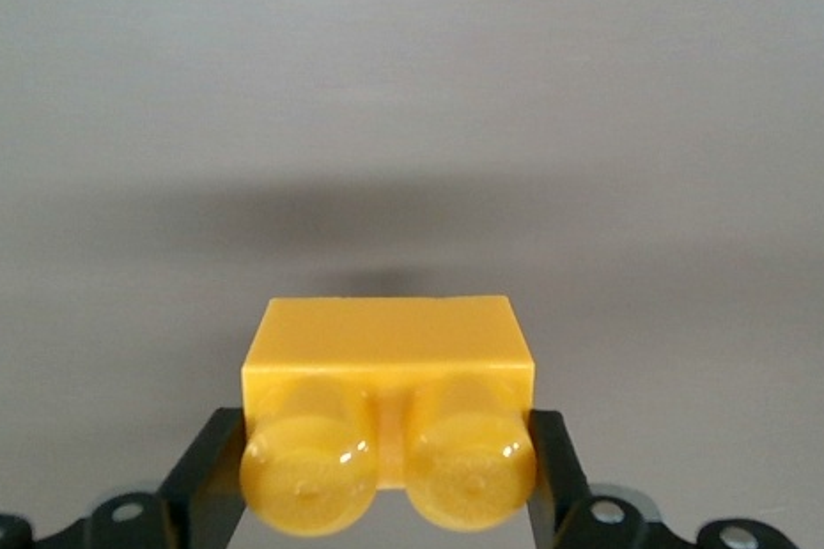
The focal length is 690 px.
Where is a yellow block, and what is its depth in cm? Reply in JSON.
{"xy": [373, 394], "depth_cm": 14.8}
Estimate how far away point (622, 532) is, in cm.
10.7
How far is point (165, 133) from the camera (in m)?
0.276
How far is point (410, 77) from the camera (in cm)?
28.9
